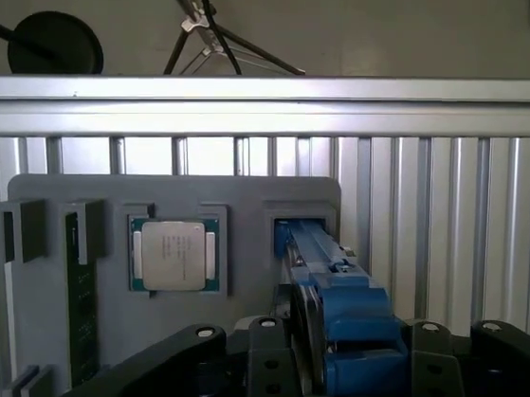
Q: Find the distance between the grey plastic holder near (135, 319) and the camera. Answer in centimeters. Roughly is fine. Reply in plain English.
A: In camera coordinates, the grey plastic holder near (135, 319) has a depth of 24 cm.
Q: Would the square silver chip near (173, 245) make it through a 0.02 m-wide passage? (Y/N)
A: N.
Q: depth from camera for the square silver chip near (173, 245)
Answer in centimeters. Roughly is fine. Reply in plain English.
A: In camera coordinates, the square silver chip near (173, 245) has a depth of 22 cm.
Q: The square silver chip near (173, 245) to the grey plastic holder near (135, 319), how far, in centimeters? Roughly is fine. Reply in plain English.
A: The distance from the square silver chip near (173, 245) to the grey plastic holder near (135, 319) is 6 cm.
